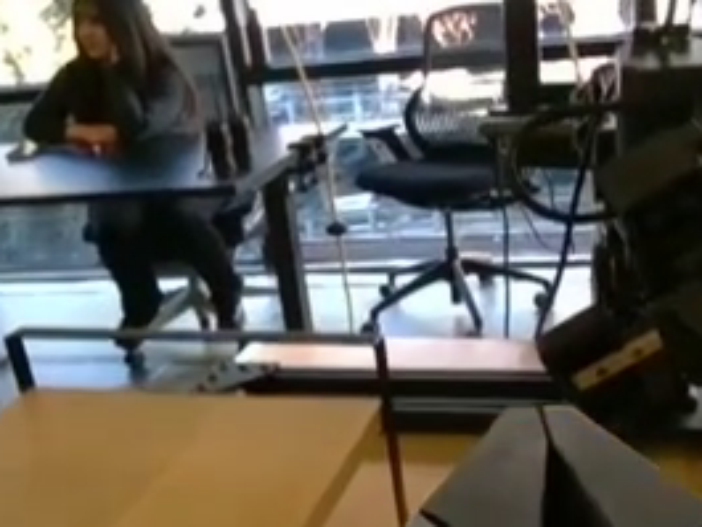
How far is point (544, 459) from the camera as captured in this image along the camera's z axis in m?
0.084

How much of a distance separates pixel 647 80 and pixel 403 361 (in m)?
0.385

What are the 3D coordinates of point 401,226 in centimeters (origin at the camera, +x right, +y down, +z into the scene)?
(20.9, -14.3, 339.0)

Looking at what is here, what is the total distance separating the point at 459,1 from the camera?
3.158m

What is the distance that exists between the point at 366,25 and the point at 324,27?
6.57 inches

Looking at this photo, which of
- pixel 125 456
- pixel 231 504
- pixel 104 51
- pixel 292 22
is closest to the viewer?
pixel 231 504

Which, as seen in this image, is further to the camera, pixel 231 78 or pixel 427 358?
pixel 231 78

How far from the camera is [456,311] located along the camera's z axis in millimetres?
3108

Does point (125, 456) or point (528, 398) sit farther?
point (528, 398)

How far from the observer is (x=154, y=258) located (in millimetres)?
2827

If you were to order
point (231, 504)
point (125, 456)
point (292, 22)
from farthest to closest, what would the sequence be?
1. point (292, 22)
2. point (125, 456)
3. point (231, 504)

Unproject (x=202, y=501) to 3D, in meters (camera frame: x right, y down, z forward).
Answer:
(-0.058, 0.096, 0.352)

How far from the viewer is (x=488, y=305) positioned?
3.130 metres

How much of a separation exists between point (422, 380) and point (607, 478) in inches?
25.53

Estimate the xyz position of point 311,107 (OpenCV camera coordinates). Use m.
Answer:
(-0.138, -0.590, 3.324)

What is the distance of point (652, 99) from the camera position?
446mm

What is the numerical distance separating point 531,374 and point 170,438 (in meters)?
0.371

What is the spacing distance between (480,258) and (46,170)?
1.612 meters

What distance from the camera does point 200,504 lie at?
0.350m

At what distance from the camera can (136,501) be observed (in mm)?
359

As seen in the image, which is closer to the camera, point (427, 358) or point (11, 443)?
point (11, 443)

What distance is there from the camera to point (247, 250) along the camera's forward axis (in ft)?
11.081

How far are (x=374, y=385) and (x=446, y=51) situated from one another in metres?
2.688
